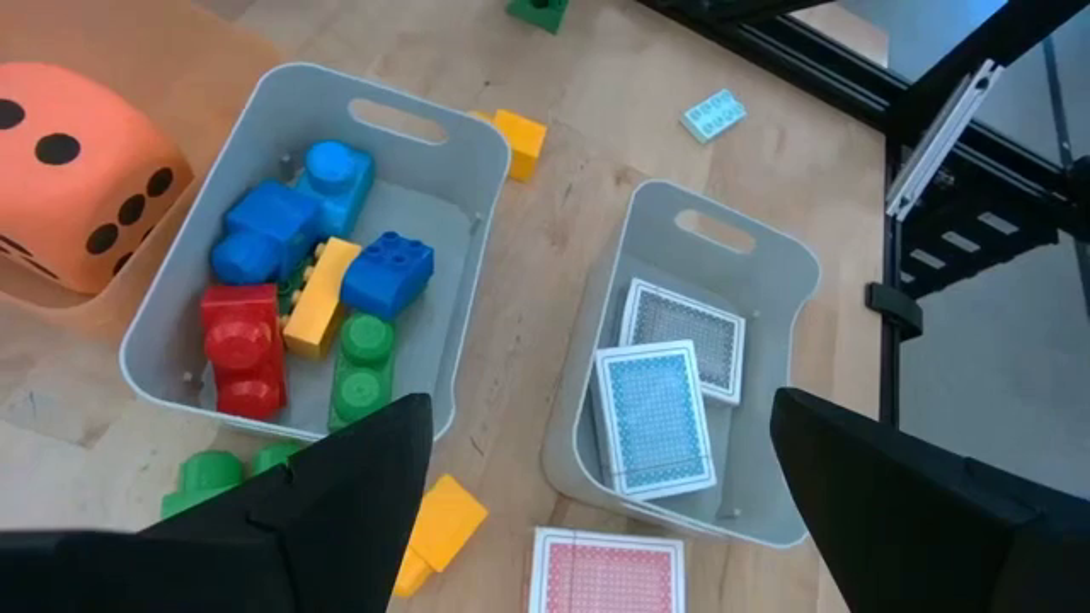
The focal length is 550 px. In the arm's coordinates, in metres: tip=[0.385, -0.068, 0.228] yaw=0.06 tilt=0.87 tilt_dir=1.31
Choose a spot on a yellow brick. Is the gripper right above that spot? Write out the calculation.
Yellow brick: pixel (447, 521)
Going straight down, the gripper lands at: (437, 515)
Error right in the image: about 0.006 m
Error up in the image: about -0.002 m
Image right, in the arm's axes = (cos(yaw), sin(yaw)) = (cos(0.06), sin(0.06)) = (0.998, 0.060)
Image up, in the arm's axes = (-sin(yaw), cos(yaw)) = (-0.060, 0.998)
Move = error right * image right + error up * image up = 0.006 * (0.998, 0.060) + (-0.002) * (-0.060, 0.998) = (0.006, -0.002) m
New position = tip + move = (0.385, -0.068) + (0.006, -0.002) = (0.391, -0.070) m
Distance to move = sqrt(0.006^2 + (-0.002)^2) = 0.006 m
Lined up (within 0.02 m)? 0.006 < 0.02, so yes
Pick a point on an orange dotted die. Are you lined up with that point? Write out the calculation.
Orange dotted die: pixel (77, 171)
Going straight down, the gripper lands at: (437, 515)
Error right in the image: about -0.176 m
Error up in the image: about 0.132 m
Image right, in the arm's axes = (cos(yaw), sin(yaw)) = (cos(0.06), sin(0.06)) = (0.998, 0.060)
Image up, in the arm's axes = (-sin(yaw), cos(yaw)) = (-0.060, 0.998)
Move = error right * image right + error up * image up = -0.176 * (0.998, 0.060) + 0.132 * (-0.060, 0.998) = (-0.184, 0.121) m
New position = tip + move = (0.385, -0.068) + (-0.184, 0.121) = (0.201, 0.053) m
Distance to move = sqrt((-0.184)^2 + 0.121^2) = 0.220 m
Lined up (within 0.02 m)? 0.220 >= 0.02, so no
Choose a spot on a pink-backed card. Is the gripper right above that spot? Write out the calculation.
Pink-backed card: pixel (607, 571)
Going straight down, the gripper lands at: (437, 515)
Error right in the image: about 0.098 m
Error up in the image: about -0.025 m
Image right, in the arm's axes = (cos(yaw), sin(yaw)) = (cos(0.06), sin(0.06)) = (0.998, 0.060)
Image up, in the arm's axes = (-sin(yaw), cos(yaw)) = (-0.060, 0.998)
Move = error right * image right + error up * image up = 0.098 * (0.998, 0.060) + (-0.025) * (-0.060, 0.998) = (0.099, -0.019) m
New position = tip + move = (0.385, -0.068) + (0.099, -0.019) = (0.484, -0.087) m
Distance to move = sqrt(0.099^2 + (-0.019)^2) = 0.101 m
Lined up (within 0.02 m)? 0.101 >= 0.02, so no
